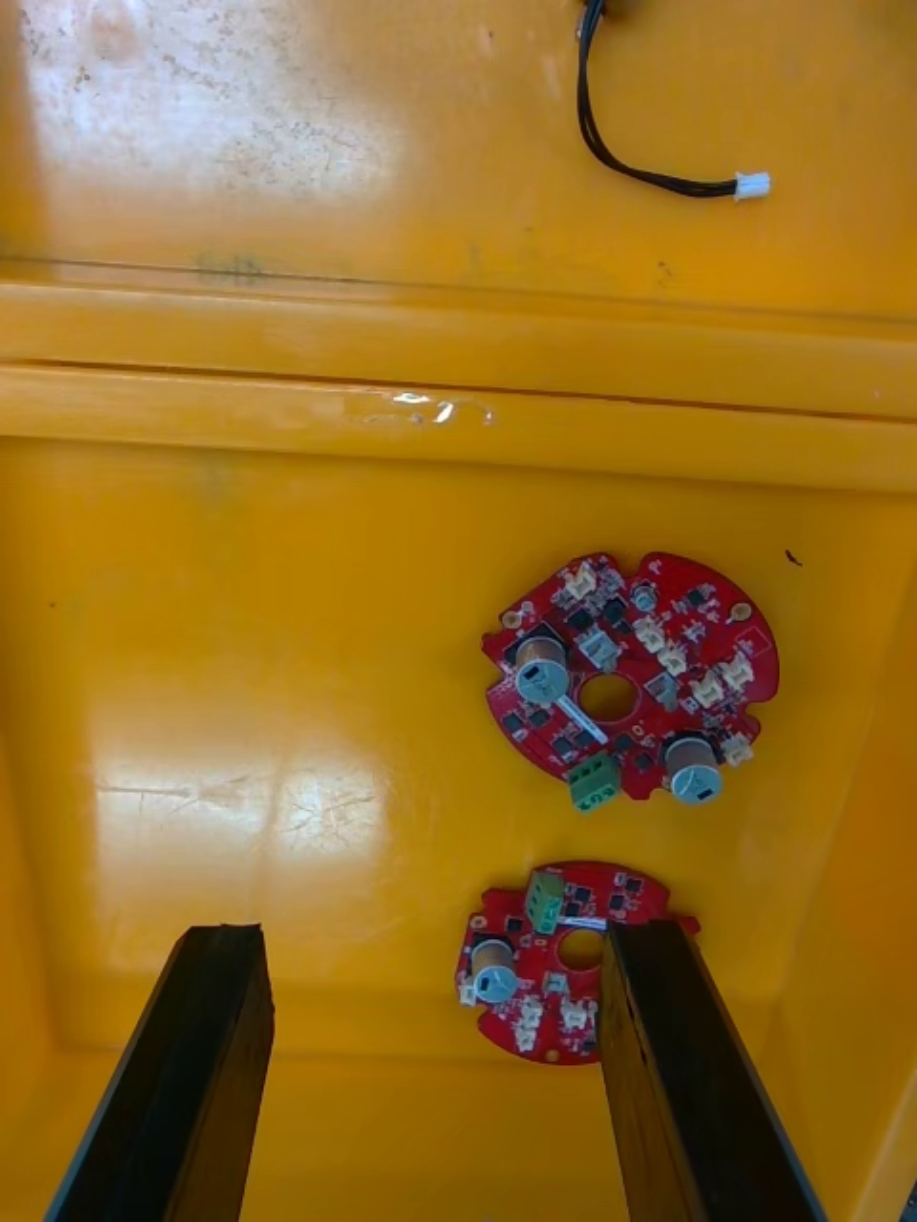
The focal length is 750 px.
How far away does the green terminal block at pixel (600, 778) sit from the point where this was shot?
0.251 m

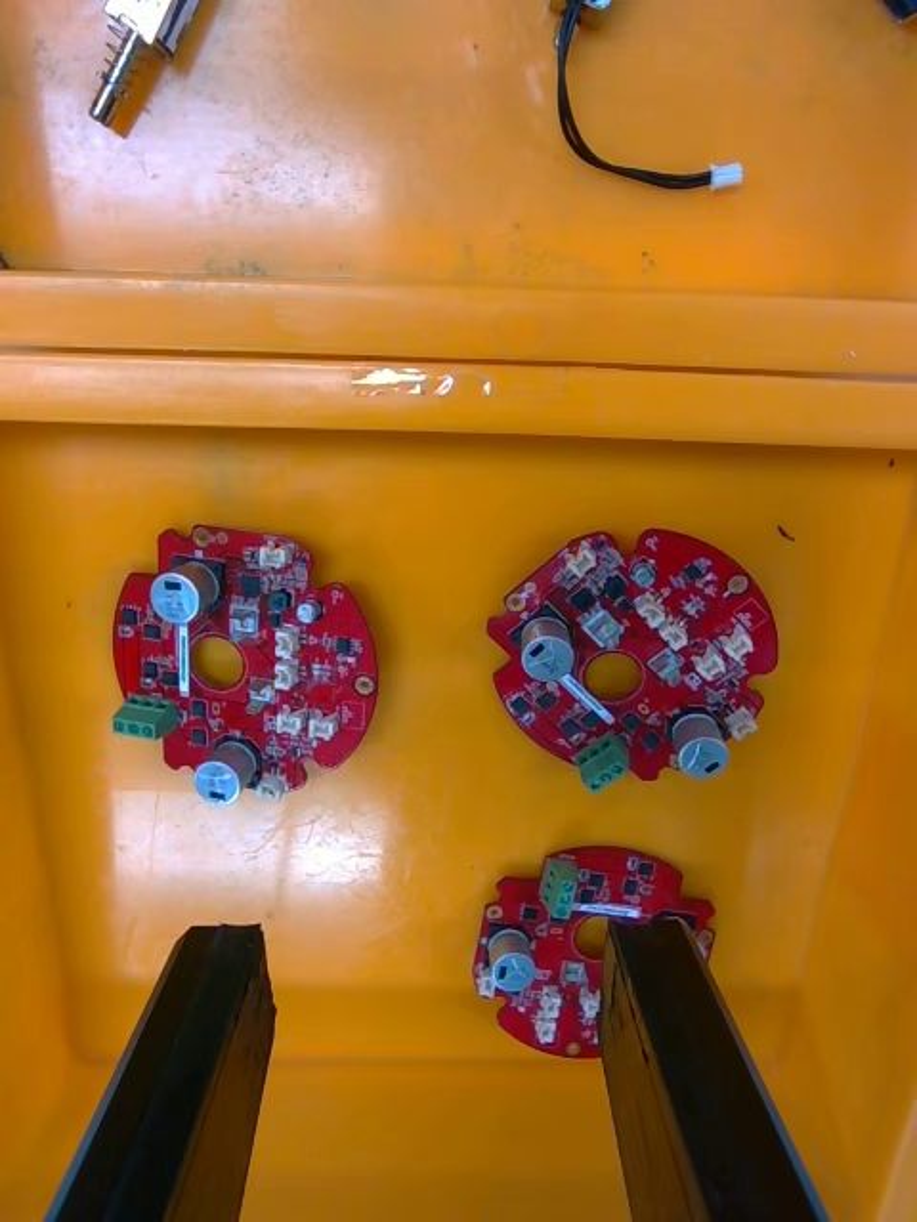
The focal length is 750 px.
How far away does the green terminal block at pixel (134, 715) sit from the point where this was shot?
0.247 m

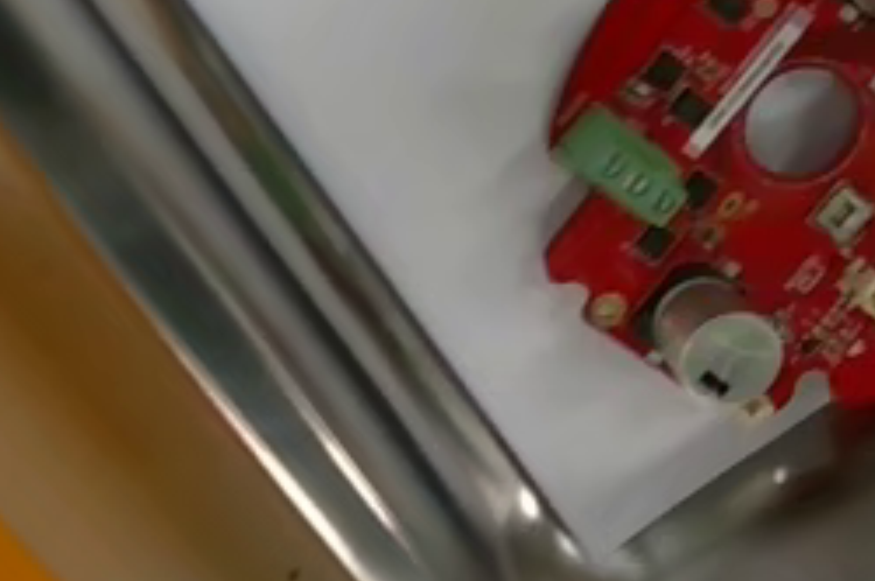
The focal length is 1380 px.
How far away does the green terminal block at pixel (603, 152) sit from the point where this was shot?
0.207 m

